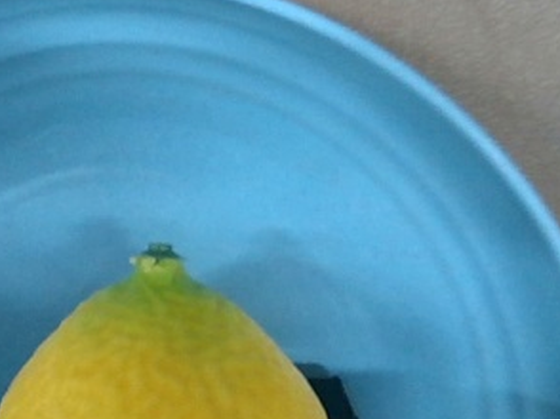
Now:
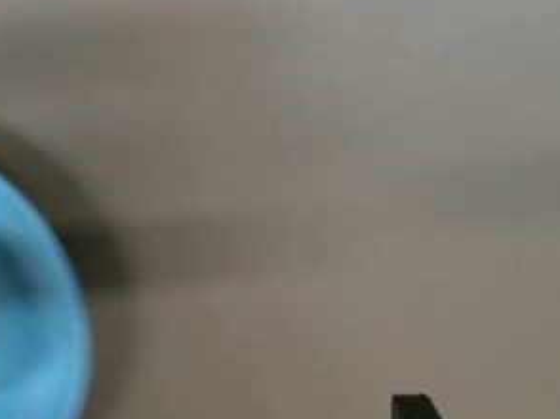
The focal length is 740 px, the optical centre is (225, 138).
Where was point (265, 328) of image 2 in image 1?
out of view
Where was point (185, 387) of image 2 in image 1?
out of view
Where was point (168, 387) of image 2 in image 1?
out of view
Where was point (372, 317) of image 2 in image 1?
out of view
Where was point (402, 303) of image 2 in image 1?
out of view
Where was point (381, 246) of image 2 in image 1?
out of view
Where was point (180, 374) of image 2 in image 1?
out of view
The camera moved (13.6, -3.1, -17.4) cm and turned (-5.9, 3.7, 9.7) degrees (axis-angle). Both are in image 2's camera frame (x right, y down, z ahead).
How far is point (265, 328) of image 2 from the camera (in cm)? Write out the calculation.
Same point in image 1: out of view, so can't triangulate
Depth by eye ≈ 34.3 cm
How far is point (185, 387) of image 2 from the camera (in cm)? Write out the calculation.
Same point in image 1: out of view, so can't triangulate
Depth by eye ≈ 35.1 cm
